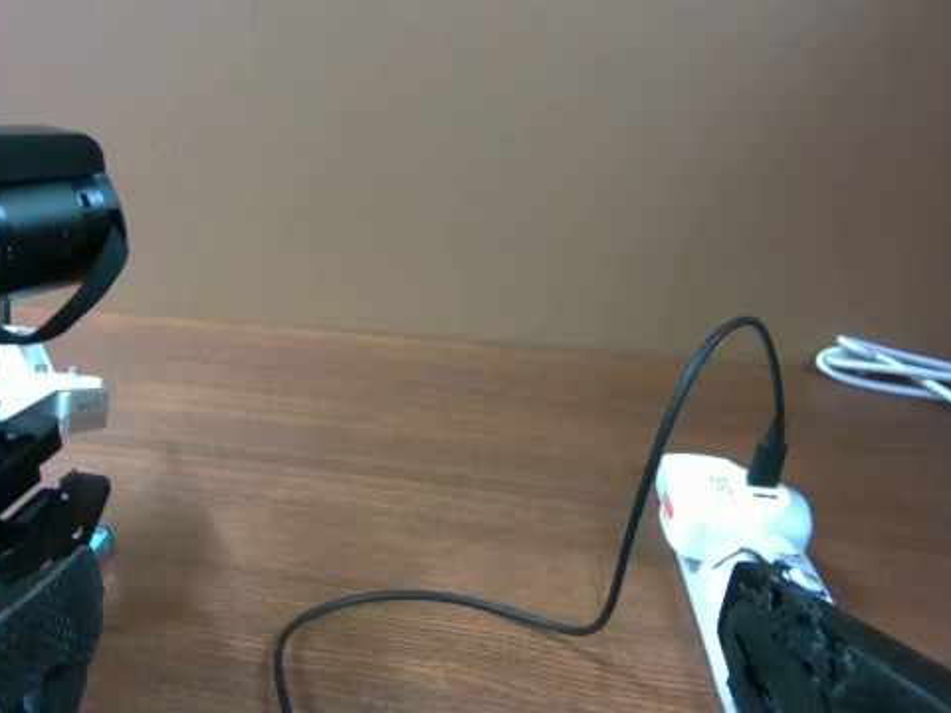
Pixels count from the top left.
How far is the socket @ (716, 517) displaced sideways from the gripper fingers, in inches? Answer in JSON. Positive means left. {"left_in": -6.1}
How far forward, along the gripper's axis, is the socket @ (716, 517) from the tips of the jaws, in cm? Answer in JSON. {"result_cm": 19.3}
